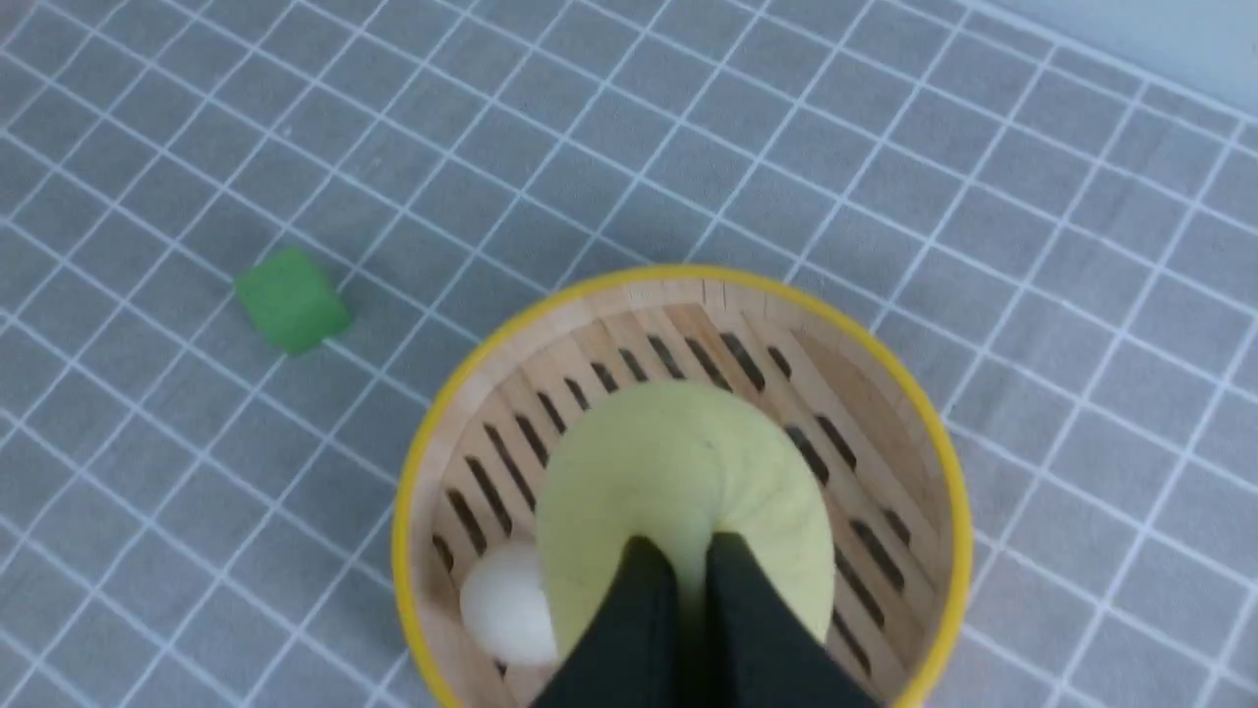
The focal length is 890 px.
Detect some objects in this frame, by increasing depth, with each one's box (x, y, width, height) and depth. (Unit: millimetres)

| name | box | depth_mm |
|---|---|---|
| white egg | [460, 542, 97, 124] | 355 |
| round wooden basket | [393, 266, 578, 442] | 380 |
| green cube | [235, 247, 117, 108] | 440 |

